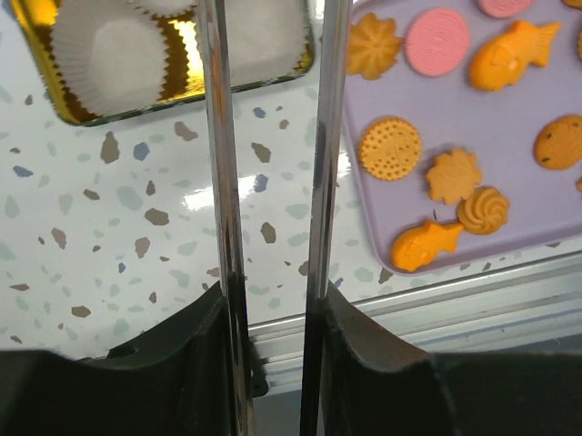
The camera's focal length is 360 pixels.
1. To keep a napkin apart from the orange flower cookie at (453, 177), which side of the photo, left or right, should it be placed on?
left
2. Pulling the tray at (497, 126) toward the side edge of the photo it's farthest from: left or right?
left
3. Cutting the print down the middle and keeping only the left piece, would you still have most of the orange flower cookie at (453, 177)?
no
